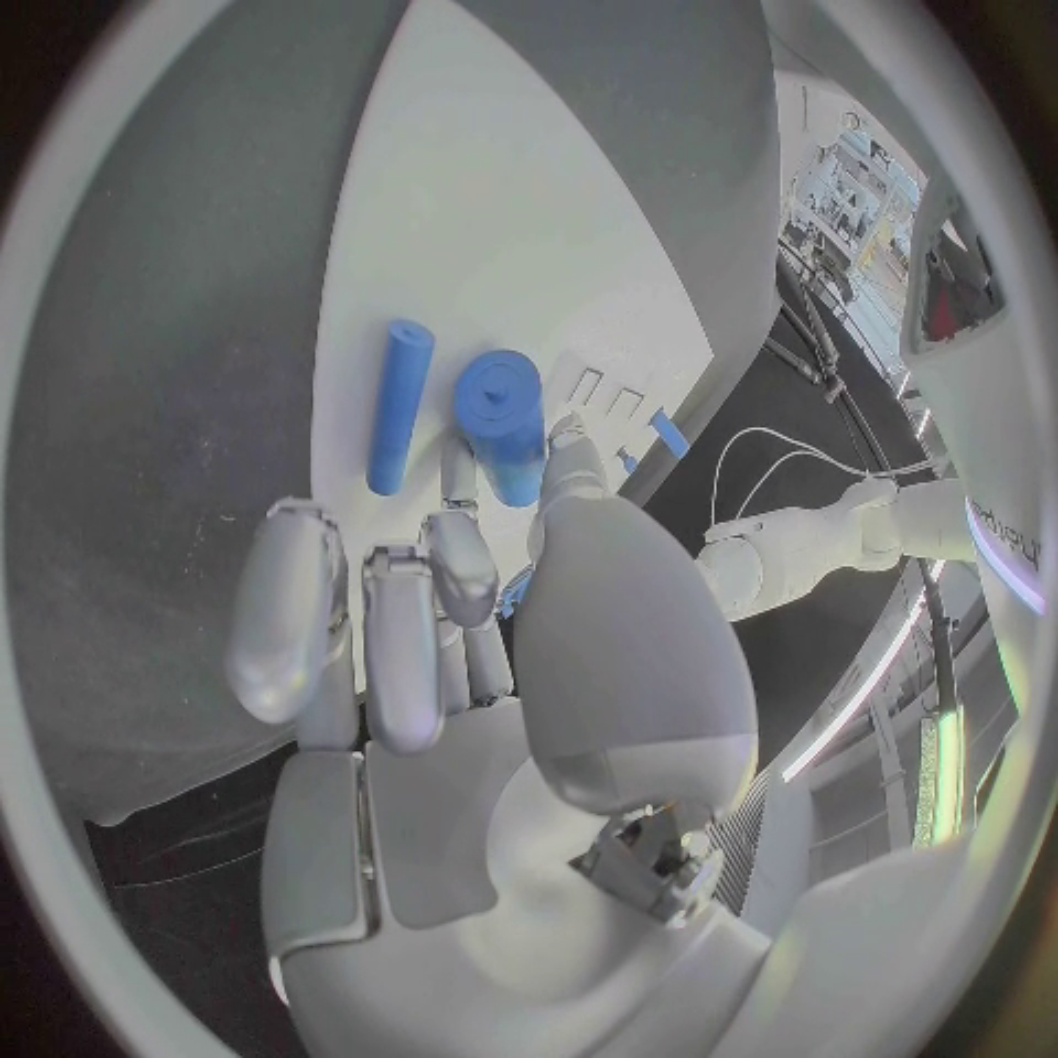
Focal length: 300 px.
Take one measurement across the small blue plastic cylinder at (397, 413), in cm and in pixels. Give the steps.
Actual size ≈ 4.9 cm
Opposite edges: (384, 495), (413, 323)
Size in the image = sqrt((413 - 384)^2 + (495 - 323)^2) = 174 px
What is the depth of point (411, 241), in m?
0.064
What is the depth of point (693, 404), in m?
0.384
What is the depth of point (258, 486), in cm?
8.3
